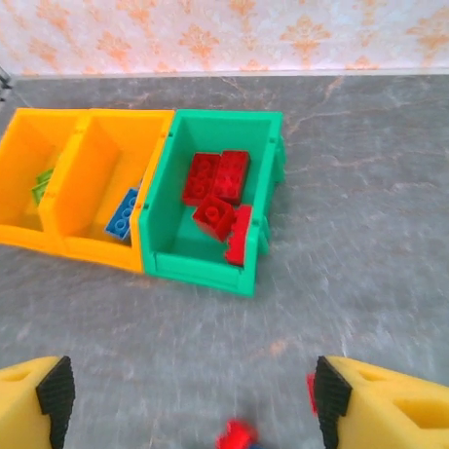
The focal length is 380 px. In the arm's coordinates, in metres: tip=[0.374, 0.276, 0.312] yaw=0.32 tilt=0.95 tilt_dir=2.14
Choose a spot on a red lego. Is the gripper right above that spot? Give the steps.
Red lego: at (204, 166)
Going straight down, the gripper lands at: (296, 403)
Offset right in the image ~ -0.075 m
Offset up in the image ~ 0.260 m
Image right, in the arm's axes = (cos(yaw), sin(yaw)) = (cos(0.32), sin(0.32)) = (0.949, 0.315)
Image up, in the arm's axes = (-sin(yaw), cos(yaw)) = (-0.315, 0.949)
Move = offset right * image right + offset up * image up = -0.075 * (0.949, 0.315) + 0.260 * (-0.315, 0.949) = (-0.153, 0.223) m
Goal = tip + move = (0.374, 0.276) + (-0.153, 0.223) = (0.221, 0.499) m
Distance to move = sqrt((-0.153)**2 + 0.223**2) = 0.270 m
Lined up (within 0.02 m)? 0.270 >= 0.02, so no
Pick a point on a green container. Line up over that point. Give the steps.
Green container: at (171, 231)
Going straight down, the gripper lands at: (296, 403)
Offset right in the image ~ -0.116 m
Offset up in the image ~ 0.181 m
Image right, in the arm's axes = (cos(yaw), sin(yaw)) = (cos(0.32), sin(0.32)) = (0.949, 0.315)
Image up, in the arm's axes = (-sin(yaw), cos(yaw)) = (-0.315, 0.949)
Move = offset right * image right + offset up * image up = -0.116 * (0.949, 0.315) + 0.181 * (-0.315, 0.949) = (-0.167, 0.135) m
Goal = tip + move = (0.374, 0.276) + (-0.167, 0.135) = (0.207, 0.411) m
Distance to move = sqrt((-0.167)**2 + 0.135**2) = 0.215 m
Lined up before the move (within 0.02 m)? 0.215 >= 0.02, so no
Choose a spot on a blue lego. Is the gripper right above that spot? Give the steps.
Blue lego: at (117, 228)
Going straight down, the gripper lands at: (296, 403)
Offset right in the image ~ -0.183 m
Offset up in the image ~ 0.192 m
Image right, in the arm's axes = (cos(yaw), sin(yaw)) = (cos(0.32), sin(0.32)) = (0.949, 0.315)
Image up, in the arm's axes = (-sin(yaw), cos(yaw)) = (-0.315, 0.949)
Move = offset right * image right + offset up * image up = -0.183 * (0.949, 0.315) + 0.192 * (-0.315, 0.949) = (-0.234, 0.125) m
Goal = tip + move = (0.374, 0.276) + (-0.234, 0.125) = (0.140, 0.401) m
Distance to move = sqrt((-0.234)**2 + 0.125**2) = 0.265 m
Lined up (within 0.02 m)? 0.265 >= 0.02, so no
